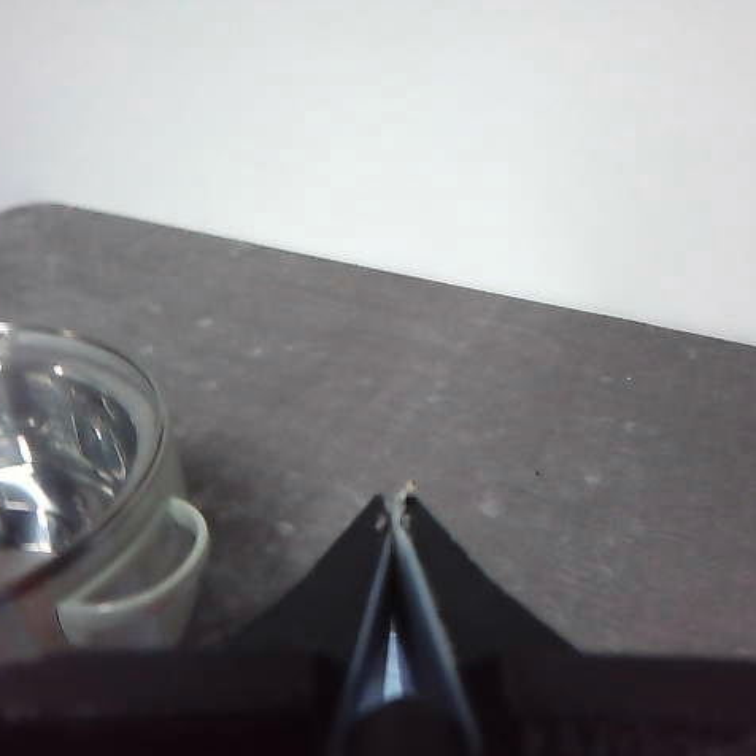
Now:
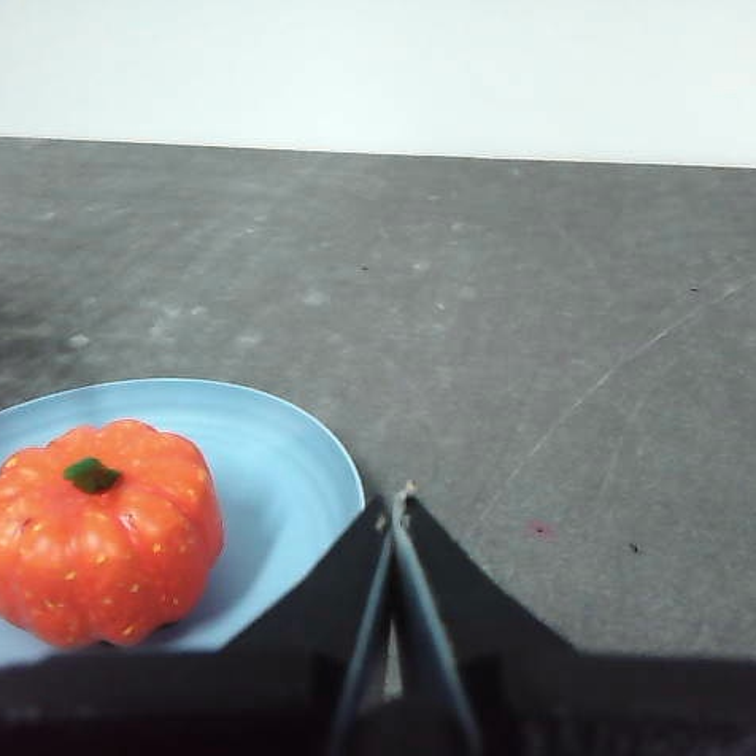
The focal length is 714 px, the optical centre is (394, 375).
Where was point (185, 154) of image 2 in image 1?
[372, 282]
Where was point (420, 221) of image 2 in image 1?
[593, 413]
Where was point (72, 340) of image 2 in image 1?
[279, 527]
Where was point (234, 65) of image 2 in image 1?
[430, 208]
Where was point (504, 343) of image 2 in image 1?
[672, 609]
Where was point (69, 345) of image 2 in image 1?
[277, 533]
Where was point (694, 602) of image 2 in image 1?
out of view
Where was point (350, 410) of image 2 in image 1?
hidden
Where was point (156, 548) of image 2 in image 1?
out of view
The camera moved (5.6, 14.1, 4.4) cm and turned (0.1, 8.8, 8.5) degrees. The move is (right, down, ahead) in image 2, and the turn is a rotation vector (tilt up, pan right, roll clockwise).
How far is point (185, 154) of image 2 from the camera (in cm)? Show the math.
In image 1: (372, 282)
Lens distortion: small
Without the rotation = (372, 282) rotated by (-0.1, -8.8, -8.5) degrees = (247, 294)
Disparity in y = 294 - 154 = 140 px
Pixels from centre = 294 - 375 = -81 px
Depth = (focal length * move down - pixels from centre * move ahead) / disparity = (714 * 14.1 - (-81) * 4.4) / 140 = (10067.4 - (-356.4)) / 140 = 10423.8 / 140 = 74.5 cm
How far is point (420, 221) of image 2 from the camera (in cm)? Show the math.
In image 1: (593, 413)
Lens distortion: small
Without the rotation = (593, 413) rotated by (-0.1, -8.8, -8.5) degrees = (483, 392)
Disparity in y = 392 - 221 = 171 px
Pixels from centre = 392 - 375 = 17 px
Depth = (focal length * move down - pixels from centre * move ahead) / disparity = (714 * 14.1 - 17 * 4.4) / 171 = (10067.4 - 74.8) / 171 = 9992.6 / 171 = 58.4 cm
